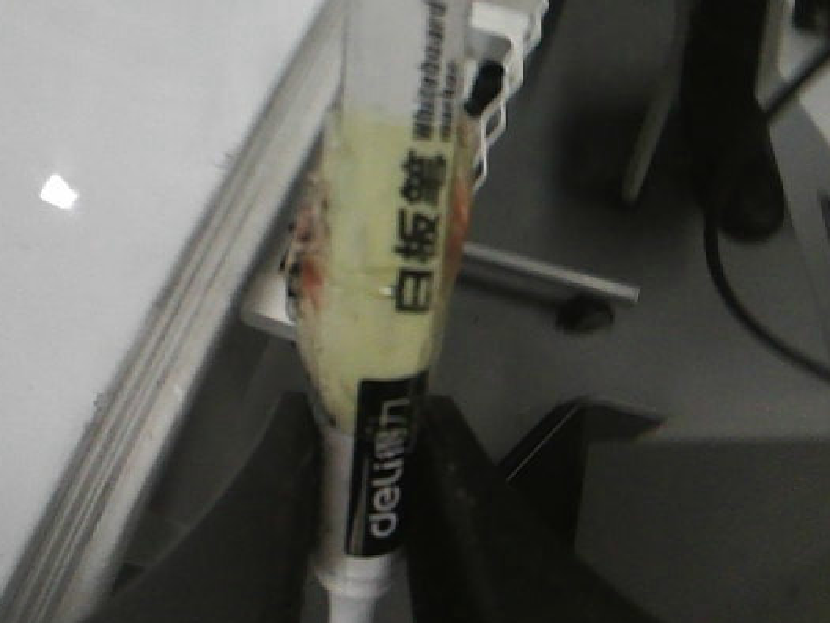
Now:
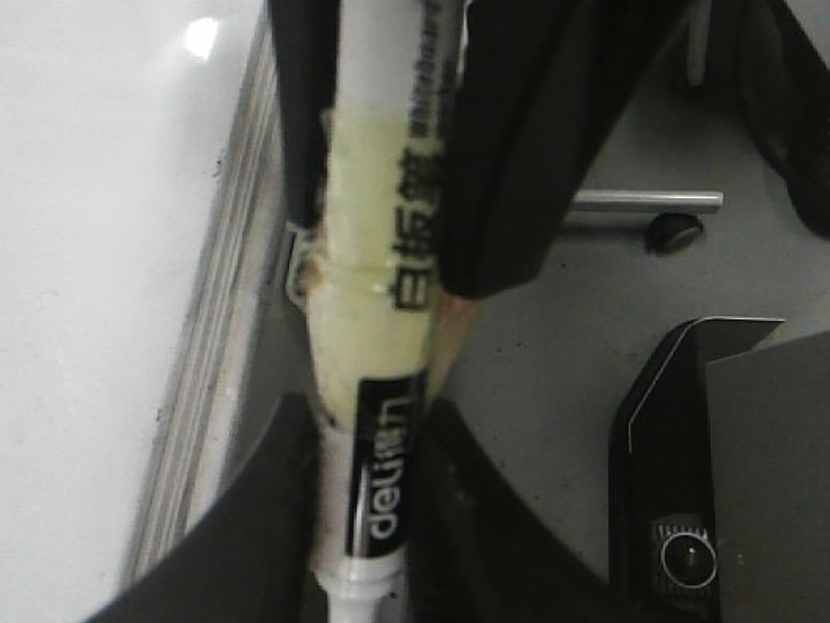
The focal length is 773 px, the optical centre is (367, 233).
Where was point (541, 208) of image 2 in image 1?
moved
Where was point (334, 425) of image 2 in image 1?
moved
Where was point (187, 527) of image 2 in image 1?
[101, 523]
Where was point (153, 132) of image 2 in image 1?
[167, 104]
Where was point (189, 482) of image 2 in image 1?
[112, 478]
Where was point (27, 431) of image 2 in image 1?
out of view
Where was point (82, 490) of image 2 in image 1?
out of view
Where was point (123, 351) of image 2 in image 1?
[79, 325]
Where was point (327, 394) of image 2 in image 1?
moved
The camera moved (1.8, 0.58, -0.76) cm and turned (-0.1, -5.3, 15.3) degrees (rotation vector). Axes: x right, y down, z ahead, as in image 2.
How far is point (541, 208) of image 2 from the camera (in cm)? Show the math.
Same point in image 1: it moved, so can't triangulate
Estimated depth ≈ 9.8 cm
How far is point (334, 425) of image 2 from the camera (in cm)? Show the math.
Same point in image 1: it moved, so can't triangulate
Estimated depth ≈ 10.5 cm
